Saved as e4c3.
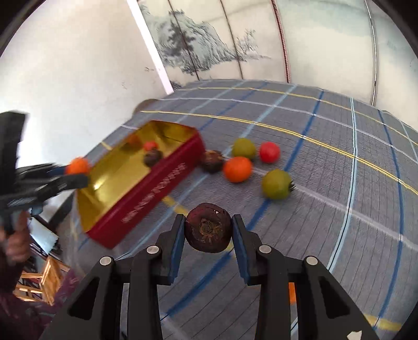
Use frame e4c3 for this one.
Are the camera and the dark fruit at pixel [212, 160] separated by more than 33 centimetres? No.
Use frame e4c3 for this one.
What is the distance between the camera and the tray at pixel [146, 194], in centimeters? 20.8
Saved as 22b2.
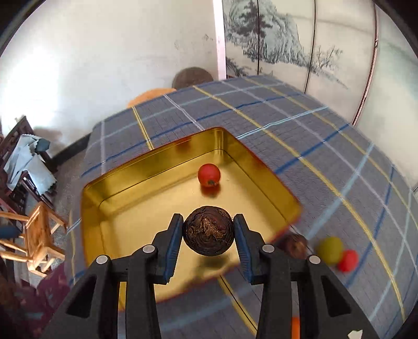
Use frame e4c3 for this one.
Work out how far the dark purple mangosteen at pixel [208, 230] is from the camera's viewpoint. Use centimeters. 10.3
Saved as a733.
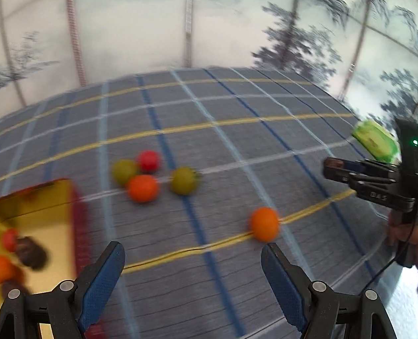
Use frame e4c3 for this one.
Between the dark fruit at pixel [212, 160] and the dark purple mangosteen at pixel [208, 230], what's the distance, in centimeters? 14.1
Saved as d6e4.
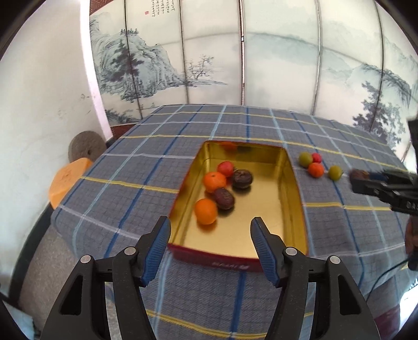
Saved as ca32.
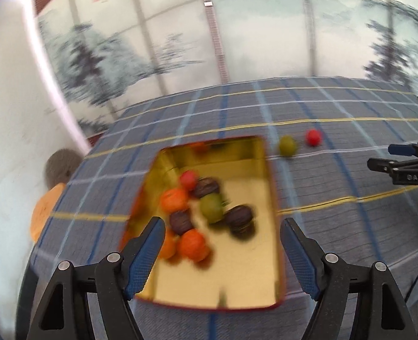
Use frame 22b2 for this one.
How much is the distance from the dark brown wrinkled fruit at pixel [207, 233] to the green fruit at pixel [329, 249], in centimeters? 14.9
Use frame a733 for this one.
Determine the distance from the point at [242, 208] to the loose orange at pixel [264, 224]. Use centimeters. 4.7
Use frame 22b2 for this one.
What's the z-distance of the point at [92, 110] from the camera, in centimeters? 119.7
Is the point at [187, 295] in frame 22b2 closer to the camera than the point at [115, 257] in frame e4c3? Yes.
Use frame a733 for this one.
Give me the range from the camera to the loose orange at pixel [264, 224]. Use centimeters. 21.2
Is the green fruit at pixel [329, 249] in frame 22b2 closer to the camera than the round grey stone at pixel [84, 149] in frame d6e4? Yes.
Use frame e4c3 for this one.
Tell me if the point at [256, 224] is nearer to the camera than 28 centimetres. Yes.
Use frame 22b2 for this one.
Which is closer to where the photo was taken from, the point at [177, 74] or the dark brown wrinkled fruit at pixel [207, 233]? dark brown wrinkled fruit at pixel [207, 233]
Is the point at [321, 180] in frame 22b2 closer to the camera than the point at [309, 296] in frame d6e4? No.
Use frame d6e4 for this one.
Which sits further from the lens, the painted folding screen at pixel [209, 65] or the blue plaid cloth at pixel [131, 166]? painted folding screen
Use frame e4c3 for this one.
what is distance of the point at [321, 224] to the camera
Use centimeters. 14.2
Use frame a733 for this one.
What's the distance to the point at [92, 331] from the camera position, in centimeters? 10.9
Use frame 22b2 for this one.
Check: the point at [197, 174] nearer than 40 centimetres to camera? Yes.
